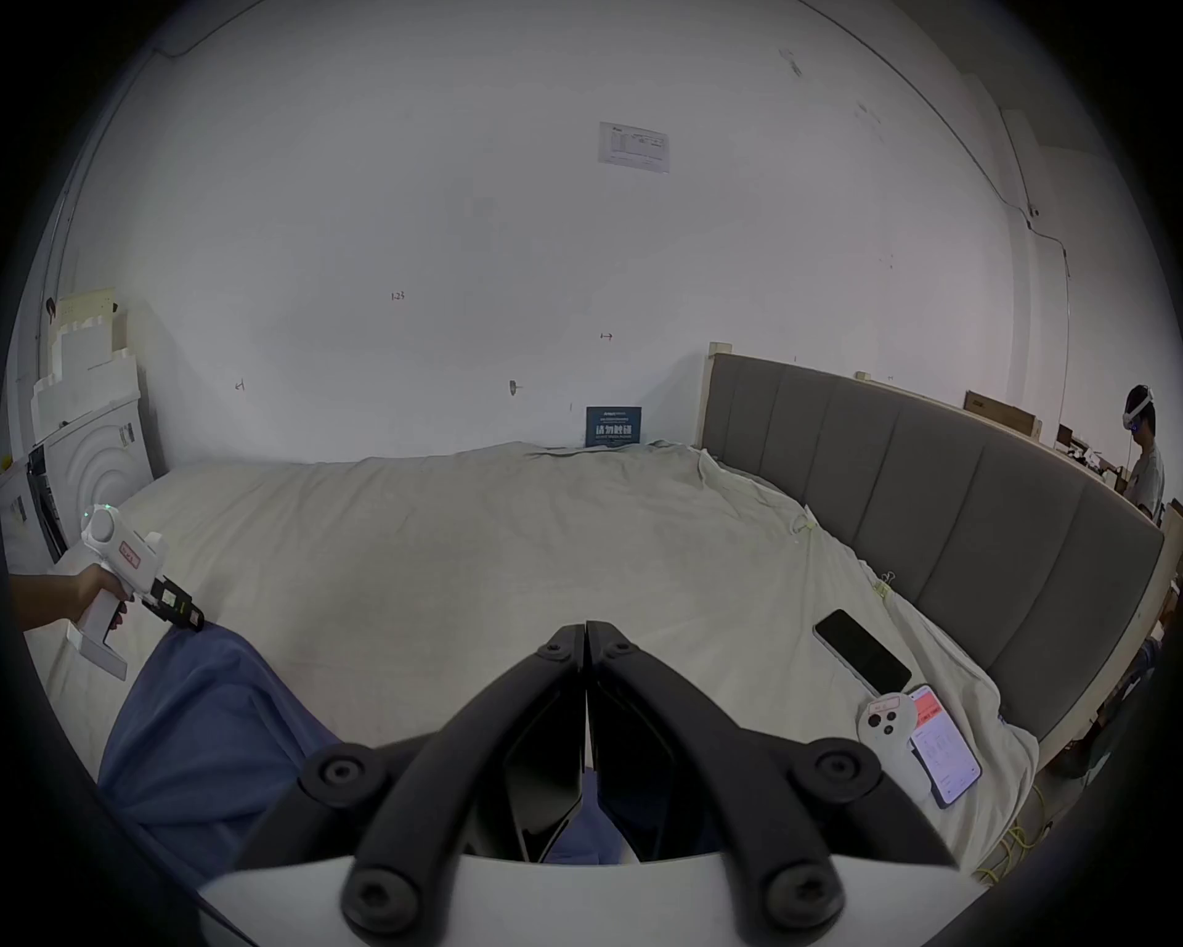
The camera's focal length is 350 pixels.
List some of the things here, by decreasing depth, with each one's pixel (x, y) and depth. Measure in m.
- dark blue box: [610, 426], 1.104 m
- black smartphone: [842, 623], 0.371 m

